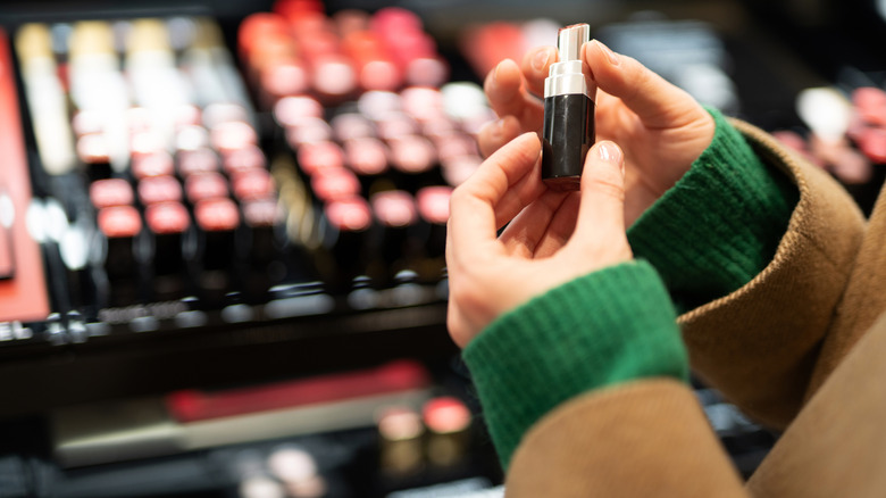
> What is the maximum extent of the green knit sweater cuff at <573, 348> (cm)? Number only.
9.5
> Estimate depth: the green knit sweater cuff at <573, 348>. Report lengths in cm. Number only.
55.1
